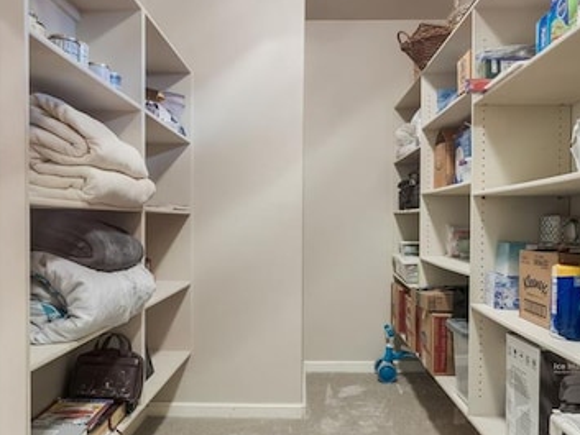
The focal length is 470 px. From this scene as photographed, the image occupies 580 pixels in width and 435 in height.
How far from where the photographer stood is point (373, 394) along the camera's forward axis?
2839 millimetres

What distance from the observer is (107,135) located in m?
1.52

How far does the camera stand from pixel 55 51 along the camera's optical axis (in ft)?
4.08

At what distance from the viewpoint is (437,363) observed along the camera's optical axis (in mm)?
2272

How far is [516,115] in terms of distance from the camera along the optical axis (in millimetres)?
1768

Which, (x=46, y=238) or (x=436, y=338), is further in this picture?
(x=436, y=338)

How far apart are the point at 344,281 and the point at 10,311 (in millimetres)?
2556

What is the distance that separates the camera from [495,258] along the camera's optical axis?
1.78m

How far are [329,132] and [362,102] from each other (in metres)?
0.32

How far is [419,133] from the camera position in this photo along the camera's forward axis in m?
2.63

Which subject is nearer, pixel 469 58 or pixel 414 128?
pixel 469 58

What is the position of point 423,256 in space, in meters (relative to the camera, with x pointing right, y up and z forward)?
(0.75, -0.22, 2.58)

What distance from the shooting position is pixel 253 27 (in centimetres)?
265

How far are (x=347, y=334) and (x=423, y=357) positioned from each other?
94cm

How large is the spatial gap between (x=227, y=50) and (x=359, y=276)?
5.82ft

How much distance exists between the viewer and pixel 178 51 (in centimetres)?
262

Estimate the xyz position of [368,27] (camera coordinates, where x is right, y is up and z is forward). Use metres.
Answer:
(0.57, 1.37, 3.40)

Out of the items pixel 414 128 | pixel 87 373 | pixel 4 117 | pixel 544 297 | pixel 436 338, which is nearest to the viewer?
pixel 4 117

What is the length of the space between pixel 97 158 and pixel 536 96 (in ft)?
4.97

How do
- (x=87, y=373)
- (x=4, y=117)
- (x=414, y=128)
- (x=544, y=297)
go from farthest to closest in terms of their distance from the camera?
(x=414, y=128), (x=87, y=373), (x=544, y=297), (x=4, y=117)

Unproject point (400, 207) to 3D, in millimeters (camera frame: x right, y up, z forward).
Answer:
(784, 66, 3284)

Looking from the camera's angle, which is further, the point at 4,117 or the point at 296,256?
the point at 296,256

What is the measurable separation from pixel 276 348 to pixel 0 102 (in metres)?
1.88
